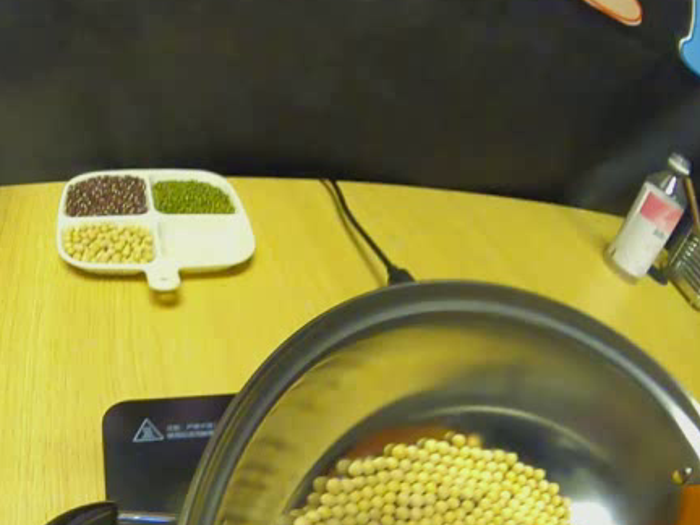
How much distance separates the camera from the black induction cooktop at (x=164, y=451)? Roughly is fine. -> 8 in
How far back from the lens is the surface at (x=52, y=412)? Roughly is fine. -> 9 in
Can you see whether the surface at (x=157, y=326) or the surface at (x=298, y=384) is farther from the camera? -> the surface at (x=157, y=326)
